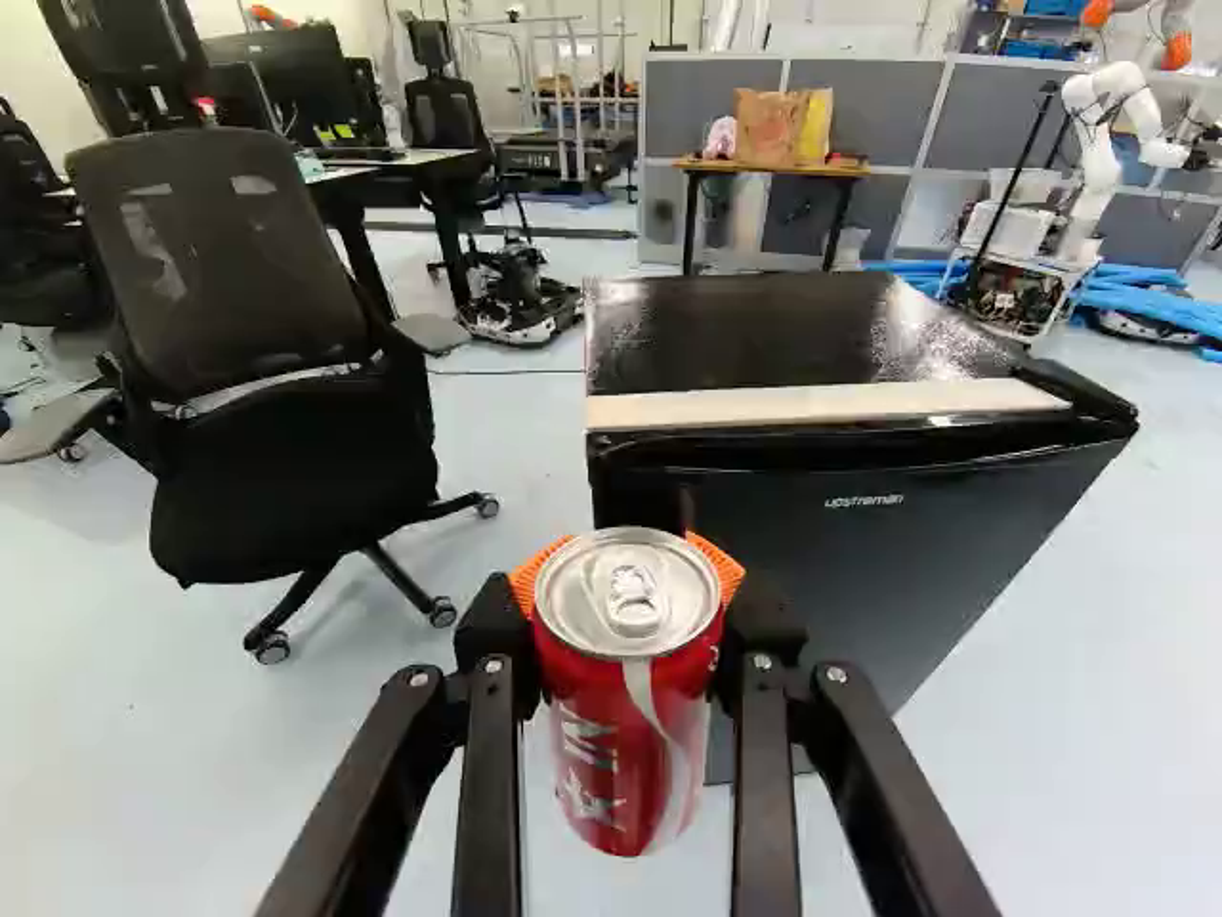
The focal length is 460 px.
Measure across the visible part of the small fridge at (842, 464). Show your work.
True span ≈ 51.1 cm
Edge pixels: (588, 326), (1022, 562)
Span in pixels = √((1022 - 588)² + (562 - 326)²) = 494 px
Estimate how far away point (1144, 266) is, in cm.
269.4
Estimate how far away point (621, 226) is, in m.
4.437
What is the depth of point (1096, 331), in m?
2.534
